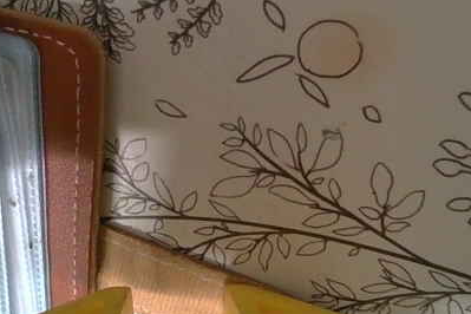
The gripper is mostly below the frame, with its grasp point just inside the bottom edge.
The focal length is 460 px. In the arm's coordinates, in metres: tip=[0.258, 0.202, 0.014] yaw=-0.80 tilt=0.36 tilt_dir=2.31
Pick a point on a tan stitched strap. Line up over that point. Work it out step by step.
Tan stitched strap: pixel (176, 289)
Spot straight below the gripper: (184, 296)
Gap right in the picture ≈ -0.002 m
Gap up in the picture ≈ 0.002 m
Picture right, in the arm's axes = (cos(yaw), sin(yaw)) = (cos(-0.80), sin(-0.80)) = (0.697, -0.717)
Picture up, in the arm's axes = (-sin(yaw), cos(yaw)) = (0.717, 0.697)
Move = gap right * picture right + gap up * picture up = -0.002 * (0.697, -0.717) + 0.002 * (0.717, 0.697) = (0.000, 0.003) m
Target = tip + move = (0.258, 0.202) + (0.000, 0.003) = (0.258, 0.205) m
Length of the move = sqrt(0.000^2 + 0.003^2) = 0.003 m
Already lined up (within 0.02 m)? 0.003 < 0.02, so yes
